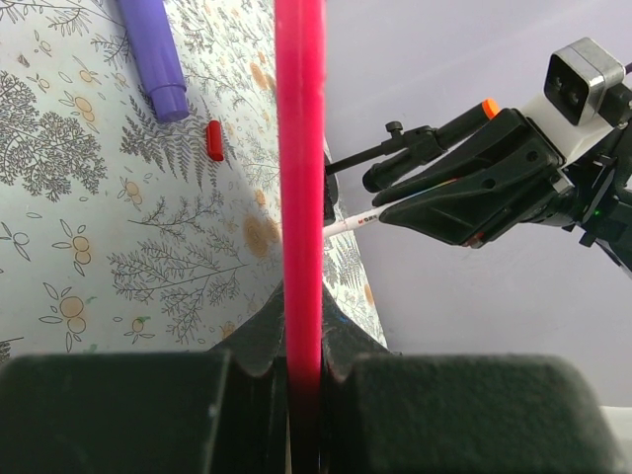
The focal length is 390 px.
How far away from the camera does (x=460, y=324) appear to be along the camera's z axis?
0.718 meters

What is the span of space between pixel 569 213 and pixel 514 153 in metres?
0.119

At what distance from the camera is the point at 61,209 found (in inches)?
8.34

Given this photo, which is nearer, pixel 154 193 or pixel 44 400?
pixel 44 400

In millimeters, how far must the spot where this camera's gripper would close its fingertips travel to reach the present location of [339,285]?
439

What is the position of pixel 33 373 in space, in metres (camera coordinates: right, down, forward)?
(-0.024, 0.012, 0.034)

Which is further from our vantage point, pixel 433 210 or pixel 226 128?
pixel 226 128

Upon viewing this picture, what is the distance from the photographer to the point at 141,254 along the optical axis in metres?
0.255

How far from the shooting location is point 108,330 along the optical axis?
216 millimetres

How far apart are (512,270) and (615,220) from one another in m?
0.383

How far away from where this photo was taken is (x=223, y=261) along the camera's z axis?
33.5 centimetres

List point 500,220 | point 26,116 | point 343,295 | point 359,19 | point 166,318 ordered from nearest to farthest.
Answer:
1. point 26,116
2. point 166,318
3. point 500,220
4. point 343,295
5. point 359,19

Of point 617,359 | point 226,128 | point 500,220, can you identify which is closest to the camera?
point 500,220

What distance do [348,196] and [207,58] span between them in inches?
16.98

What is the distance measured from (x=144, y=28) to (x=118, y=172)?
123mm

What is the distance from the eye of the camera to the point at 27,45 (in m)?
0.222

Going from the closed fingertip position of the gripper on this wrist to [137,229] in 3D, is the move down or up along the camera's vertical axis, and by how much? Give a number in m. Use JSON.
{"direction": "up", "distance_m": 0.025}

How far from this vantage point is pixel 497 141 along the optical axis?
288 millimetres

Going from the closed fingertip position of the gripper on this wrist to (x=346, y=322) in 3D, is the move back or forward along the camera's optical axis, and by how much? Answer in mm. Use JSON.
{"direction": "back", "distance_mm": 51}

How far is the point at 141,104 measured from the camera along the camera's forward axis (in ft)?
0.977

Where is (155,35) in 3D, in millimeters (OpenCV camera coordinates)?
(-118, -158, 295)

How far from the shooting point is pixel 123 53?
0.296 metres

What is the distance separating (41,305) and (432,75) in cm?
74.2

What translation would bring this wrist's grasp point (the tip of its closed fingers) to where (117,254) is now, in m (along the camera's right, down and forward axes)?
(-0.116, -0.010, 0.087)

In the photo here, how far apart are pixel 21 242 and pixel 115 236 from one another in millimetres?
56

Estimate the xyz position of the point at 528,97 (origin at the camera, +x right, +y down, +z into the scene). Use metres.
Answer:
(0.386, -0.251, 0.671)

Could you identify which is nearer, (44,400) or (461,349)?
(44,400)
